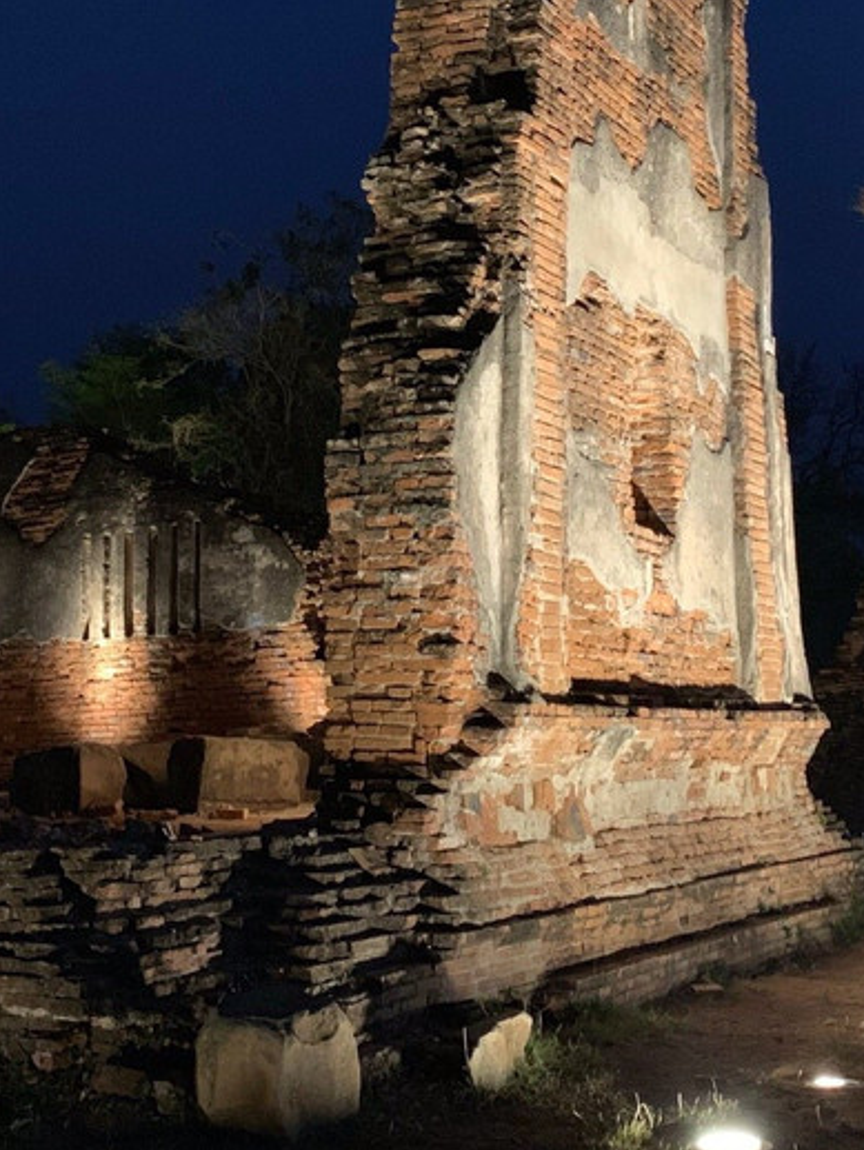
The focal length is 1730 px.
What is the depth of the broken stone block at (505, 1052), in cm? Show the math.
Edges: (519, 1011), (480, 1091)
Actual span ≈ 33.8 cm
Span in pixels = √((519 − 480)² + (1091 − 1011)²) = 89 px
Distance = focal length × actual span / span in pixels = 1730 × 33.8 / 89 = 657.0 cm
